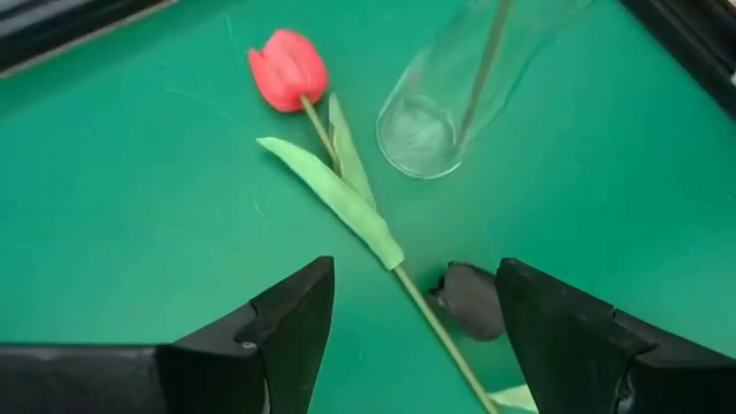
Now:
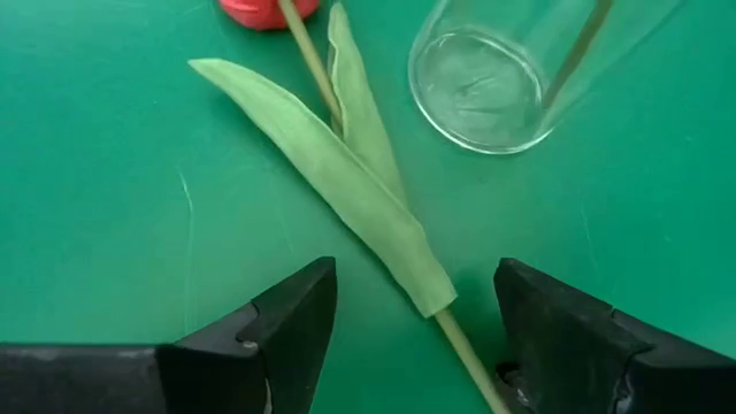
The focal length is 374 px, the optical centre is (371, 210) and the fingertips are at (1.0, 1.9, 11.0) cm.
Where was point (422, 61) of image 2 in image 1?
[384, 121]
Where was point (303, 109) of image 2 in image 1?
[316, 161]
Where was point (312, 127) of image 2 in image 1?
[322, 170]
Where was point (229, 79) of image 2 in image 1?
[279, 148]
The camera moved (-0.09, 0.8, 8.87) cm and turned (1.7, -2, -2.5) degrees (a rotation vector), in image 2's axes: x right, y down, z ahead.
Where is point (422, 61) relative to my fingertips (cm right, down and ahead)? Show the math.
In image 1: (384, 121)
Lens distortion: small
Corrected for the turn = (384, 121) rotated by (-1.7, 2, 2.5) degrees = (401, 133)
Shift in y = 133 - 61 = 72 px
Pixels from centre = 133 - 210 = -77 px
Depth = (focal length * move down - pixels from centre * move ahead) / shift = (374 * 0.8 - (-77) * 8.87) / 72 = (299.2 - (-682.99)) / 72 = 982.19 / 72 = 13.6 cm
Right of the camera = (x - centre x) * depth / focal length = (422 - 371) * 13.6 / 374 = 1.9 cm
Down from the camera = (y - centre y) * depth / focal length = (61 - 210) * 13.6 / 374 = -5.4 cm
From the fingertips = (right, down, depth) - fingertips = (1.9, -5.4, 13.6) - (1.0, 1.9, 11.0) = (0.9, -7.3, 2.6) cm
Between the fingers? no
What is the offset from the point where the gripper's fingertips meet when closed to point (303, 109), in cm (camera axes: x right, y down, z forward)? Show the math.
In image 1: (316, 161)
Lens distortion: small
Corrected for the turn = (316, 161) rotated by (-1.7, 2, 2.5) degrees = (331, 170)
Shift in y = 170 - 109 = 61 px
Pixels from centre = 170 - 210 = -40 px
Depth = (focal length * move down - pixels from centre * move ahead) / shift = (374 * 0.8 - (-40) * 8.87) / 61 = (299.2 - (-354.8)) / 61 = 654 / 61 = 10.7 cm
Right of the camera = (x - centre x) * depth / focal length = (303 - 371) * 10.7 / 374 = -1.9 cm
Down from the camera = (y - centre y) * depth / focal length = (109 - 210) * 10.7 / 374 = -2.9 cm
From the fingertips = (right, down, depth) - fingertips = (-1.9, -2.9, 10.7) - (1.0, 1.9, 11.0) = (-2.9, -4.8, -0.3) cm
Between the fingers? no
